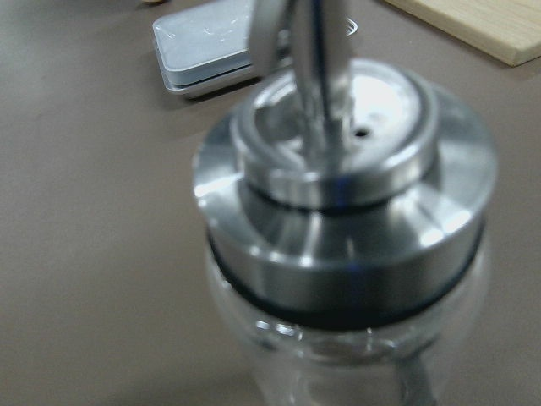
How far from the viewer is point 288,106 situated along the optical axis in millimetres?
148

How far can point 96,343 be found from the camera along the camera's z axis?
0.763 feet

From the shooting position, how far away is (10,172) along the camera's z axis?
365 mm

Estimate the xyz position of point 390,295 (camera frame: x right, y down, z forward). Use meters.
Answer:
(0.040, 0.032, 0.133)

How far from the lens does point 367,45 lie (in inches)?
16.17

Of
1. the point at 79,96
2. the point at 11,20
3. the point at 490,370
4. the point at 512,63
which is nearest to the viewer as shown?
the point at 490,370

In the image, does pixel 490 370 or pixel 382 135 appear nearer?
pixel 382 135

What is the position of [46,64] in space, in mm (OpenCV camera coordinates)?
(-299, -182, 517)

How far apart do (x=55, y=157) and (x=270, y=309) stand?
313 mm

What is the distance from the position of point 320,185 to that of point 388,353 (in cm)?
8.4

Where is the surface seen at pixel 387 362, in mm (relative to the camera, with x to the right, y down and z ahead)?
(49, 68, 165)

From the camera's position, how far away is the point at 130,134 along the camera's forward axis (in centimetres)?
37.4

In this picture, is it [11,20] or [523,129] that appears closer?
[523,129]

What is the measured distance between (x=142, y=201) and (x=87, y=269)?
6.5cm

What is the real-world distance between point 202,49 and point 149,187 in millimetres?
154

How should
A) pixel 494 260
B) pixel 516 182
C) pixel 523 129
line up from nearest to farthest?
pixel 494 260
pixel 516 182
pixel 523 129

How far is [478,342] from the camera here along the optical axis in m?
0.197

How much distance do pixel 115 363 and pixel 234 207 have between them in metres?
0.140

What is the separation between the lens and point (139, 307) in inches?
9.63

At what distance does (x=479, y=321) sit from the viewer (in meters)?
0.204

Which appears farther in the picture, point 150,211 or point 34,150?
point 34,150

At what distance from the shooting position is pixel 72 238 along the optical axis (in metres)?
0.294

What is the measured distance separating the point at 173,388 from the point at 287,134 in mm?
152
